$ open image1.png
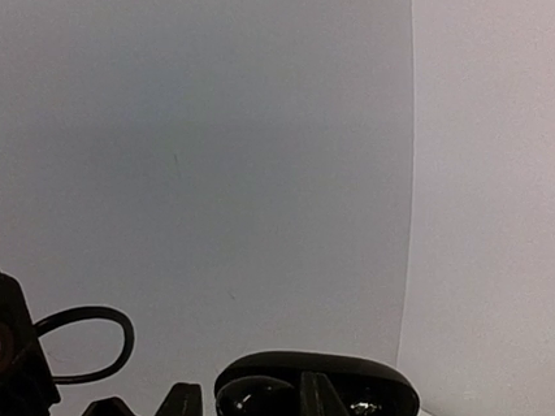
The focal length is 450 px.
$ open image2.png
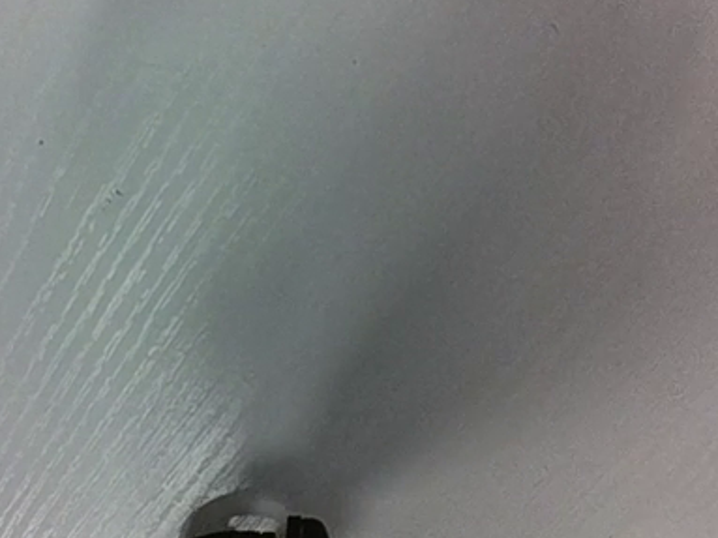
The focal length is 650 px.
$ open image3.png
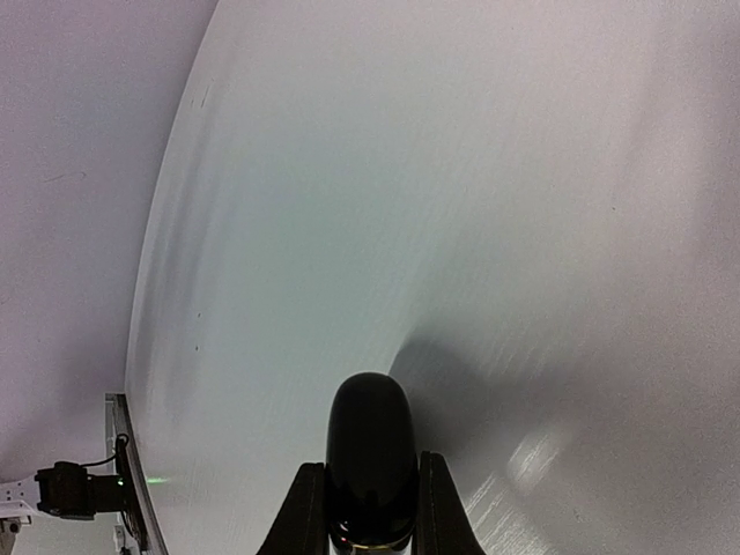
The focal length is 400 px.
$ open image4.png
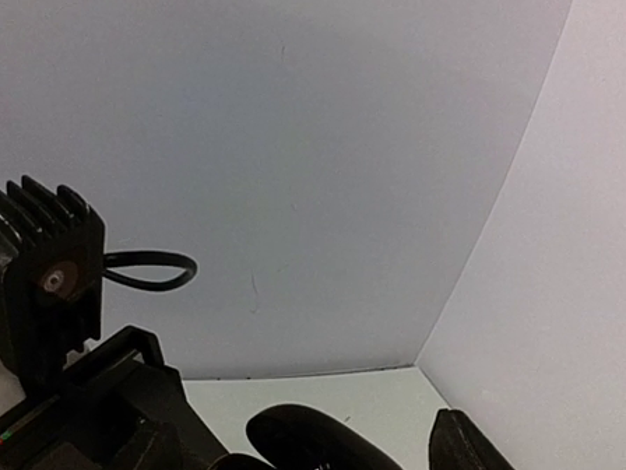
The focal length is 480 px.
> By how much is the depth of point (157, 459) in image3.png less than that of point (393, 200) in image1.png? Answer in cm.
30.1 cm
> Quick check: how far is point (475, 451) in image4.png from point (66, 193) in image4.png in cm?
11.1 cm
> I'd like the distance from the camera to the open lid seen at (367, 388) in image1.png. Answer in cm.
10.5 cm
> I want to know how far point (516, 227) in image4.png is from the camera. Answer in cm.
68.7 cm
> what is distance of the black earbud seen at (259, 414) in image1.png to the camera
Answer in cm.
9.5 cm
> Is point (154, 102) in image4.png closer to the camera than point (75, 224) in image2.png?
no
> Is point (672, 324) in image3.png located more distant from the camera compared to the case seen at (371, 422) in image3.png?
no
